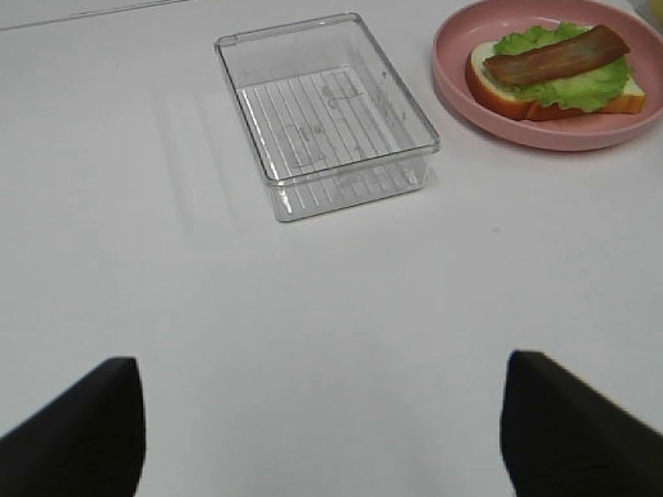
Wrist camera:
[INFO] camera depth of point (x=110, y=249) (centimetres): 45.5
[INFO] point (x=442, y=443) camera range (centimetres): 36.7
[INFO] depth of point (x=104, y=450) (centimetres): 10.0
[INFO] depth at point (x=226, y=225) (centimetres): 47.0
[INFO] point (x=548, y=377) distance from lens (centimetres): 10.5
